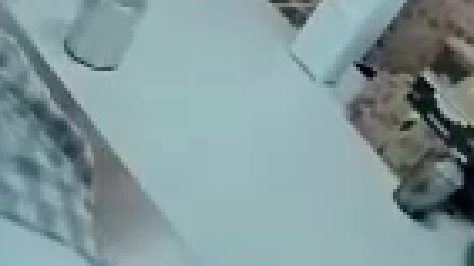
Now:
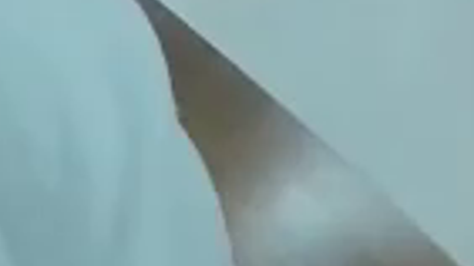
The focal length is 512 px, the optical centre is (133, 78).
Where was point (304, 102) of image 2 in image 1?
[155, 200]
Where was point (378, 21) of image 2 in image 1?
[231, 138]
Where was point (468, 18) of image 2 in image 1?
[308, 151]
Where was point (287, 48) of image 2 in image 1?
[148, 145]
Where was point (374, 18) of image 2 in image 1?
[229, 134]
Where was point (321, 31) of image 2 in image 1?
[180, 136]
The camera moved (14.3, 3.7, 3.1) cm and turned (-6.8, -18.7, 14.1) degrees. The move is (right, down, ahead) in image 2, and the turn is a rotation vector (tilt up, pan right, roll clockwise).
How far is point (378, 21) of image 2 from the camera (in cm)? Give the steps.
Same point in image 1: (231, 138)
Lens distortion: too large to triangulate
Depth ≈ 179.1 cm
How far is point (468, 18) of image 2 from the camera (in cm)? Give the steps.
Same point in image 1: (308, 151)
Lens distortion: too large to triangulate
Depth ≈ 182.4 cm
